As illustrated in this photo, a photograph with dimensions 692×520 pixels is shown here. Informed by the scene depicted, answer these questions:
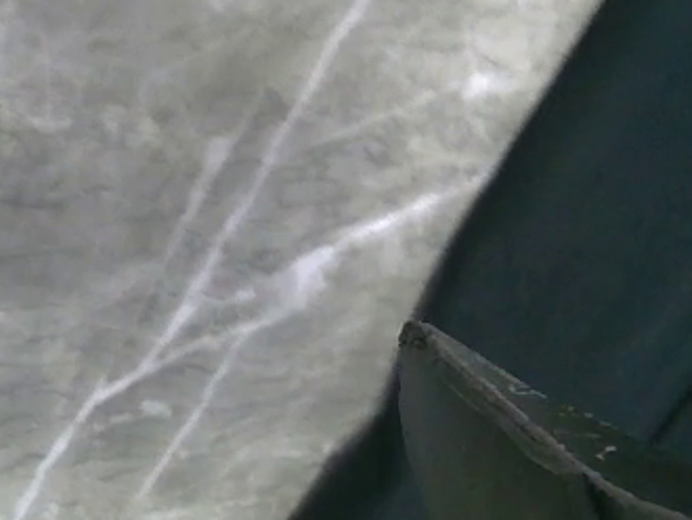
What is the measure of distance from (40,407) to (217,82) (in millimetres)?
95

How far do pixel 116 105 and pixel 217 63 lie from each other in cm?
2.6

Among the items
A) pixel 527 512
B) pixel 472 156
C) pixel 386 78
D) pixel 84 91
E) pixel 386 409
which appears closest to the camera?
pixel 527 512

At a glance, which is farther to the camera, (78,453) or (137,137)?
(78,453)

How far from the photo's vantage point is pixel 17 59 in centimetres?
16.9

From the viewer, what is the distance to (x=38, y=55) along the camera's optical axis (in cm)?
17.1

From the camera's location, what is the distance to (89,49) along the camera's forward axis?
17.5 cm

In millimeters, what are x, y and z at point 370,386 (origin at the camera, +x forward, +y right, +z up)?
(248, 6, -37)

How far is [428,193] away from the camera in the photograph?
0.751 ft

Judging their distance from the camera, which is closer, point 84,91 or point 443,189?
point 84,91

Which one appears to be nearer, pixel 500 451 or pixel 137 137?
pixel 500 451

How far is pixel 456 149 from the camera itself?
22.7 centimetres

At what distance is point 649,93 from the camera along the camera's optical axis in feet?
0.792

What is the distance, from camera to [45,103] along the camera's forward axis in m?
0.176

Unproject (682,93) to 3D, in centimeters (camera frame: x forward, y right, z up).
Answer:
(24.6, 9.4, 4.7)

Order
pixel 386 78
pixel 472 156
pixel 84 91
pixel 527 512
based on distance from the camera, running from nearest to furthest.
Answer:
pixel 527 512, pixel 84 91, pixel 386 78, pixel 472 156

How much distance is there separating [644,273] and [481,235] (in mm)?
58

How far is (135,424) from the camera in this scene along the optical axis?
220 mm

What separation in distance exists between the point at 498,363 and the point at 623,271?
0.047 metres

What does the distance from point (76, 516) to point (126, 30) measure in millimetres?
135

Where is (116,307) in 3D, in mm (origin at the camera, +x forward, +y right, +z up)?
(203, -58, -12)

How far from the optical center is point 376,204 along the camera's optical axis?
223 millimetres

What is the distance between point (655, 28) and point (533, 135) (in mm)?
43
